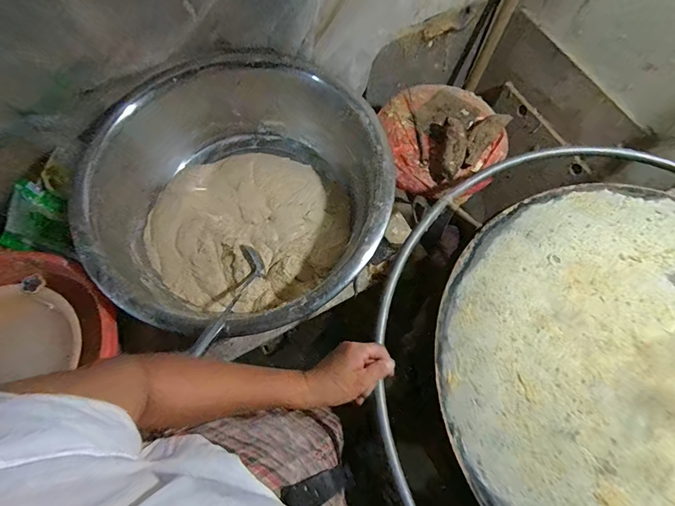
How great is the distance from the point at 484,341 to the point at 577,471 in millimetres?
199

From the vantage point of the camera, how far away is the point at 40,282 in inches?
26.58

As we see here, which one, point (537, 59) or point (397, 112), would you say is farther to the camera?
point (537, 59)

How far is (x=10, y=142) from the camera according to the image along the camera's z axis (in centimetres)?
71.4

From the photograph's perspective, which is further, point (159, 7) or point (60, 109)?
point (60, 109)

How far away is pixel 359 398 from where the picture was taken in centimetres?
47.8

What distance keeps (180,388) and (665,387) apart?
2.178 feet

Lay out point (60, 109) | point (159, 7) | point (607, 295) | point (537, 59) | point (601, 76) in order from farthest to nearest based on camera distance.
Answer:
point (537, 59)
point (601, 76)
point (60, 109)
point (159, 7)
point (607, 295)

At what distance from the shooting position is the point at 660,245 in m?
0.590

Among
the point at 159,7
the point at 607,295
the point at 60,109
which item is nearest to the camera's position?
the point at 607,295

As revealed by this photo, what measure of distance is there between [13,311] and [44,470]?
26.43 inches

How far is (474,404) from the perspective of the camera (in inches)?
19.90

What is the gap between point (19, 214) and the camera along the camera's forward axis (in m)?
0.714

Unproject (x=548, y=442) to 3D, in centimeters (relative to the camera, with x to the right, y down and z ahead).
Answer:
(29.4, 26.4, 48.9)

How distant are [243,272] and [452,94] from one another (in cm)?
66.9

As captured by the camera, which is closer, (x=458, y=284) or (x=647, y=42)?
(x=458, y=284)

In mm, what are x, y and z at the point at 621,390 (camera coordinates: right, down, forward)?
(412, 199, 509)

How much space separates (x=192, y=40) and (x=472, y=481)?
3.044 ft

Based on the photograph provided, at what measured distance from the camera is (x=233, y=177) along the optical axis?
84.2 centimetres

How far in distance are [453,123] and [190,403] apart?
0.740 meters

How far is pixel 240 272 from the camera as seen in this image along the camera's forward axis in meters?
0.717

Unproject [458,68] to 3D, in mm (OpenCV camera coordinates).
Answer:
(399, -607, 1156)

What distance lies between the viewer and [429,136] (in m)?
0.832
